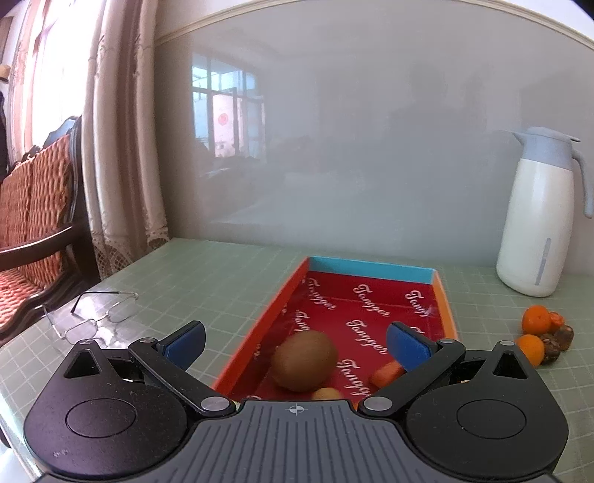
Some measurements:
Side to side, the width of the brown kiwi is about 6 centimetres.
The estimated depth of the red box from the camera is 35 centimetres.
